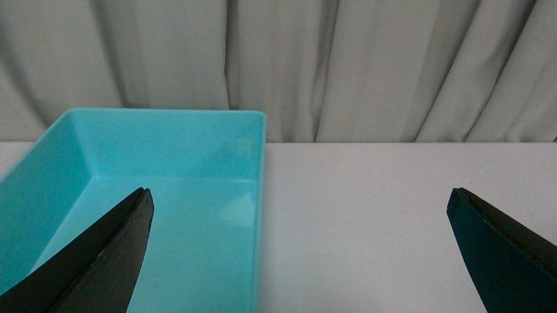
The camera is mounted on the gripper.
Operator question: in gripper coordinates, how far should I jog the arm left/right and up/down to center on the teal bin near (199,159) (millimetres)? Shift 87mm to the left and 213mm down.
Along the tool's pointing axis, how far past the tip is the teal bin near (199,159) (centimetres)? Approx. 29.7cm.
